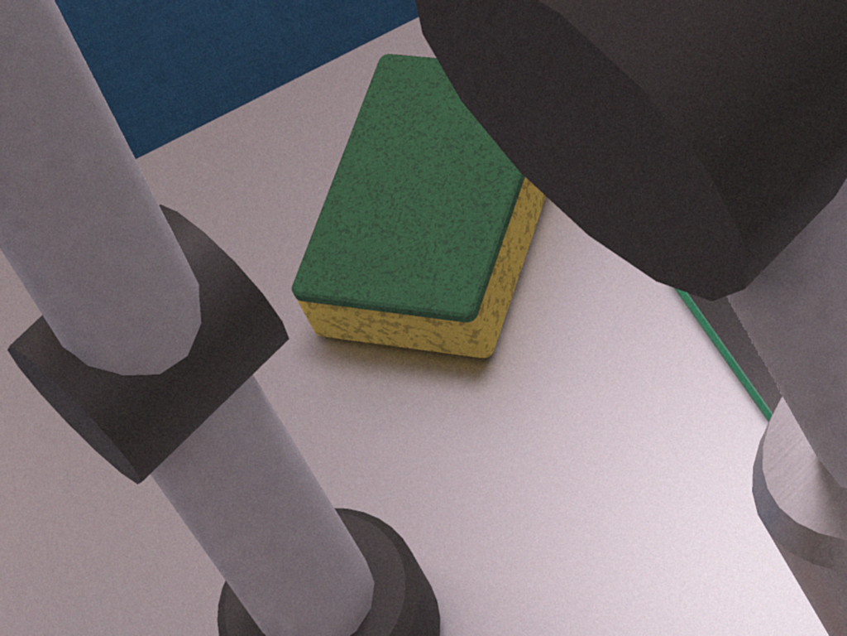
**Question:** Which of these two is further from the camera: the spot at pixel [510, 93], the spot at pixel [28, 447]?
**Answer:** The spot at pixel [28, 447].

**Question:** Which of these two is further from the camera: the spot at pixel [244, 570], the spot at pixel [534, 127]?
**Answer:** The spot at pixel [244, 570].

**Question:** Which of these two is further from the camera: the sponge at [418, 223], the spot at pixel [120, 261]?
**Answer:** The sponge at [418, 223].

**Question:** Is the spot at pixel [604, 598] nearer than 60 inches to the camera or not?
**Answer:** Yes.

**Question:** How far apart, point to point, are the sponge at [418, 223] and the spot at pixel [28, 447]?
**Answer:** 6.9 inches.

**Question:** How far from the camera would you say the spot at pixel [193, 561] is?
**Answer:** 37.4 inches.

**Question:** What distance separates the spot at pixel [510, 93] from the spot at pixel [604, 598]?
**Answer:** 23.3 inches.

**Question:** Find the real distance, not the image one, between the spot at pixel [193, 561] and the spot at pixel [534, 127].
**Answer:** 25.3 inches.

